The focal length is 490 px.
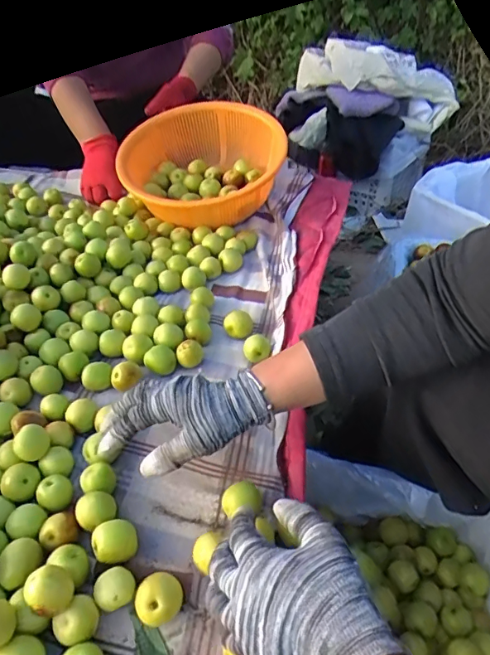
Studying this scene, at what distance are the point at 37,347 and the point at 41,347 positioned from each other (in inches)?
0.96

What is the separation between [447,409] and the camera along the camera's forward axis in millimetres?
424

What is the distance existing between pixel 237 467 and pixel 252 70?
1955mm

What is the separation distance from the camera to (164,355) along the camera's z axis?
54.2cm

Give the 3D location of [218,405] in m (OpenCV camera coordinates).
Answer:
(-0.022, 0.064, 0.402)

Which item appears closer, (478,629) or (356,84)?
(478,629)

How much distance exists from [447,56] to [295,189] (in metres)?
1.500

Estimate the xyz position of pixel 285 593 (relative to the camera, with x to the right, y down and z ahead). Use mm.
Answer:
(24, 156, 285)

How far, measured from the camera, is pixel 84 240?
71.3 centimetres

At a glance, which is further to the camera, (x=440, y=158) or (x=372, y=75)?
(x=440, y=158)

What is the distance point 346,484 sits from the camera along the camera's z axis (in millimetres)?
617

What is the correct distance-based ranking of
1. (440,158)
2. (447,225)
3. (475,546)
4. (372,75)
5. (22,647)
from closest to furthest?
(22,647)
(475,546)
(447,225)
(372,75)
(440,158)

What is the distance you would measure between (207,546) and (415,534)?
0.345m

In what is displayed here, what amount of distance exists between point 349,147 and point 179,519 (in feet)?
4.212

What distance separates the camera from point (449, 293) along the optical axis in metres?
0.382

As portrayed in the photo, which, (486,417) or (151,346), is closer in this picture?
(486,417)

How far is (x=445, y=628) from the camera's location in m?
0.529

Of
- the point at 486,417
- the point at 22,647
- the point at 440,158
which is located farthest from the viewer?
the point at 440,158

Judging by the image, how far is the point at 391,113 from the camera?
4.616 ft

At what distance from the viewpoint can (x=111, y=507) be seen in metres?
0.417

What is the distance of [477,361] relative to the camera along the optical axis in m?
0.405

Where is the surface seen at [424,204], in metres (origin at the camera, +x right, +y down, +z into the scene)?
(0.414, -0.284, 1.122)

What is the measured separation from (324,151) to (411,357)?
1.237 meters
